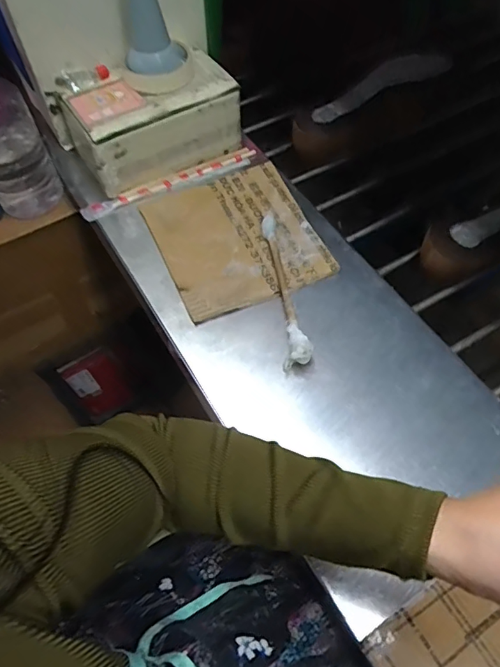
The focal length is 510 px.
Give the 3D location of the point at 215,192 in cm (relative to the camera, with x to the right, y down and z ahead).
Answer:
(-4.3, -17.7, 63.4)

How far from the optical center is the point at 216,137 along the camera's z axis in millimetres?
654

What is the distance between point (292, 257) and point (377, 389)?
0.180m

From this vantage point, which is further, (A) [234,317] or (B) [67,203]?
(B) [67,203]

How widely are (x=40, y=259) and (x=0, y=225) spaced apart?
0.084 metres

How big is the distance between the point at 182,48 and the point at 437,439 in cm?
54.5

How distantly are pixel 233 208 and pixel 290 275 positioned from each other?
0.413 feet

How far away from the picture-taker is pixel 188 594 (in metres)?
0.413

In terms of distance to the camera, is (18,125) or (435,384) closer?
(435,384)

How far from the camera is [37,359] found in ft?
3.173

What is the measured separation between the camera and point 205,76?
2.028 feet

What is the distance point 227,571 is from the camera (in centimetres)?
44.2

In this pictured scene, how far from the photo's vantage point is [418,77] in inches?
28.15

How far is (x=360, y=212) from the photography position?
33.28 inches

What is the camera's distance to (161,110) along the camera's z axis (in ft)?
1.933

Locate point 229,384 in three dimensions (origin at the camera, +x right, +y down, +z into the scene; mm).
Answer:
(-20, 50, 497)

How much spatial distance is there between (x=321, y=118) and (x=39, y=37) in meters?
0.377

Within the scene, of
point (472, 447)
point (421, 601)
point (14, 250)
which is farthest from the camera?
point (14, 250)

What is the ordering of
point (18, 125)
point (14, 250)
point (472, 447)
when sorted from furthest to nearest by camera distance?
point (14, 250), point (18, 125), point (472, 447)

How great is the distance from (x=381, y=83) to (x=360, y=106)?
4.7 cm

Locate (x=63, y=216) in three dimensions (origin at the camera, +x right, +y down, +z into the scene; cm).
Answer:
(-27.5, -17.3, 74.8)

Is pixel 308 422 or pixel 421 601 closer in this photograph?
pixel 421 601

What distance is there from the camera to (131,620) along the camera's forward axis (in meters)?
0.384
